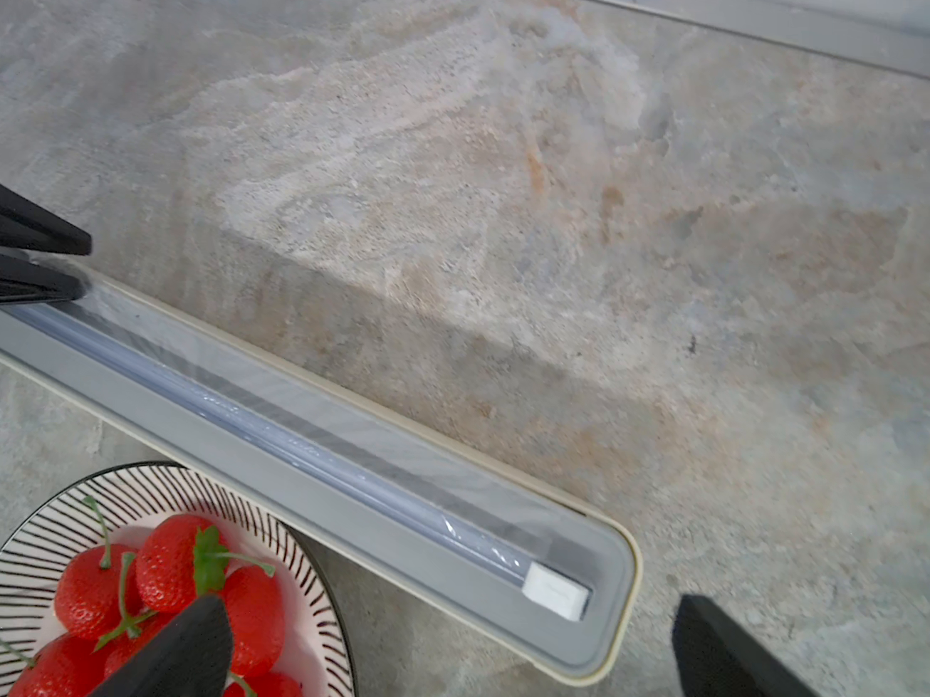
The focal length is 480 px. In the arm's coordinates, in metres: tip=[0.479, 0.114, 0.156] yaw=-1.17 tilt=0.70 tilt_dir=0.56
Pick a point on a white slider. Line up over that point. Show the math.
White slider: at (557, 589)
Going straight down, the gripper lands at: (490, 552)
Offset right in the picture ~ 0.022 m
Offset up in the picture ~ -0.009 m
Picture right, in the arm's axes = (cos(yaw), sin(yaw)) = (cos(-1.17), sin(-1.17)) = (0.390, -0.921)
Picture up, in the arm's axes = (-sin(yaw), cos(yaw)) = (0.921, 0.390)
Move = offset right * picture right + offset up * picture up = 0.022 * (0.390, -0.921) + (-0.009) * (0.921, 0.390) = (0.000, -0.024) m
Target = tip + move = (0.479, 0.114) + (0.000, -0.024) = (0.479, 0.090) m
Length of the move = sqrt(0.000**2 + (-0.024)**2) = 0.024 m
Lined up to begin with (within 0.02 m)? 0.024 >= 0.02, so no
